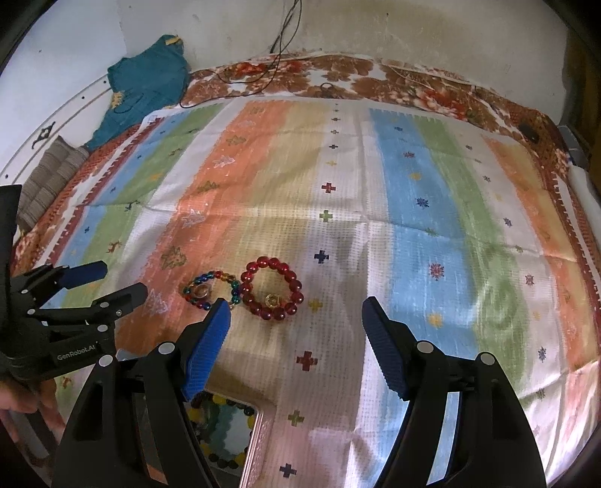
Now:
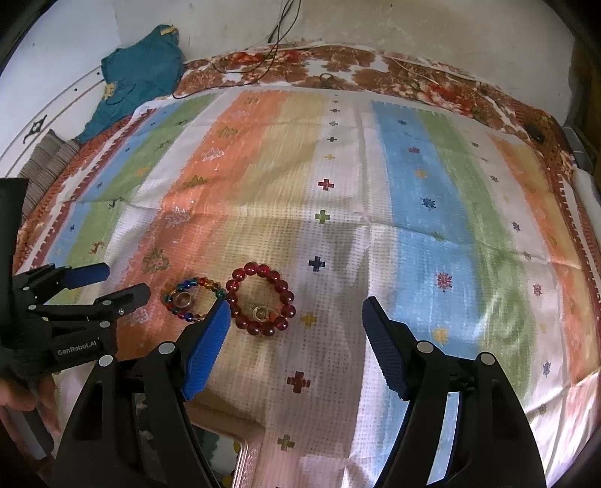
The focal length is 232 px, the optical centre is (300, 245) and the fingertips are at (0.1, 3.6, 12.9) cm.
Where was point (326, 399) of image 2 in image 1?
[332, 375]
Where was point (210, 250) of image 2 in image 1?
[225, 246]
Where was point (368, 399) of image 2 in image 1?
[370, 375]
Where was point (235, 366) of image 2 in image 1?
[249, 348]
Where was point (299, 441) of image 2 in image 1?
[308, 415]
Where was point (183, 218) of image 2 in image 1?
[199, 219]
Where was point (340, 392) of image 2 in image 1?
[344, 369]
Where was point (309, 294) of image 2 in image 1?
[315, 282]
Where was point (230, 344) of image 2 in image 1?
[245, 328]
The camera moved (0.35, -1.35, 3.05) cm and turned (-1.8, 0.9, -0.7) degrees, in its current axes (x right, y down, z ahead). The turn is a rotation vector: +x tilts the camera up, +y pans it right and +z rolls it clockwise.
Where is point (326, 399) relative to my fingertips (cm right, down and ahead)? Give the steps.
In image 1: (332, 375)
Lens distortion: too large to triangulate
Depth ≈ 15.9 cm
Right of the camera ≈ 2.2 cm
Down from the camera ≈ 12.7 cm
From the fingertips = (right, down, depth) − fingertips = (2.2, 12.7, 15.9) − (0.1, 3.6, 12.9) = (2.1, 9.1, 3.0) cm
Between the fingers? no
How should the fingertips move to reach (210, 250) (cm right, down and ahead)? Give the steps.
In image 1: (225, 246)
Lens distortion: too large to triangulate
Depth ≈ 24.9 cm
Right of the camera ≈ -10.1 cm
Down from the camera ≈ 0.6 cm
From the fingertips = (right, down, depth) − fingertips = (-10.1, 0.6, 24.9) − (0.1, 3.6, 12.9) = (-10.2, -3.0, 12.0) cm
Between the fingers? no
